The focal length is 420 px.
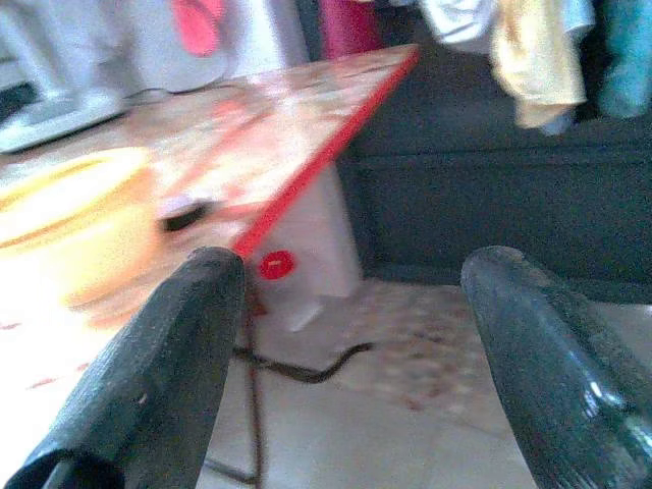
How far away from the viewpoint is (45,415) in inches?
7.48

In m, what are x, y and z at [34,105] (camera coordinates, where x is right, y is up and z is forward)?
(-0.566, 0.273, 0.784)

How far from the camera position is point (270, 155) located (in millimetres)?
400

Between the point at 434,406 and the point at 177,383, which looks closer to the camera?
the point at 177,383

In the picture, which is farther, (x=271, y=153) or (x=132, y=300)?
(x=271, y=153)

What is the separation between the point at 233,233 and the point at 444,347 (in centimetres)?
79.5

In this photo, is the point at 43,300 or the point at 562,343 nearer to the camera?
the point at 562,343

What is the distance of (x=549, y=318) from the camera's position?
69 mm

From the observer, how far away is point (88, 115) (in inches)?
29.92

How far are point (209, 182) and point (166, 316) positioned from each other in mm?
329

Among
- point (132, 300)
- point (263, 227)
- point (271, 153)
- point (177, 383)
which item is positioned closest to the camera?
point (177, 383)

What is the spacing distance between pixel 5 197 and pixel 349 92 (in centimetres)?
37.8

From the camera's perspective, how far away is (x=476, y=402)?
33.63 inches

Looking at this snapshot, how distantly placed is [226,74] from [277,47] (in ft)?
0.444

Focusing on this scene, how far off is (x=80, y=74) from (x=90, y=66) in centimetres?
3.6

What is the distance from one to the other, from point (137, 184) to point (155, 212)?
0.112 ft

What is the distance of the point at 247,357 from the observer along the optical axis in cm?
67.7

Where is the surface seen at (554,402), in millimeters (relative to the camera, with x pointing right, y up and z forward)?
(36, -25, 65)

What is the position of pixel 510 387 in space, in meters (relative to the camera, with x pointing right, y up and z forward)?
(0.035, -0.027, 0.079)

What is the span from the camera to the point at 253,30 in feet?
2.761

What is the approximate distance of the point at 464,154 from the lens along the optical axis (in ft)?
2.941

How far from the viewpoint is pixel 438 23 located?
0.615m

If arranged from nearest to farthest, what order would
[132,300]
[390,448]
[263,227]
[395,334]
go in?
1. [132,300]
2. [263,227]
3. [390,448]
4. [395,334]
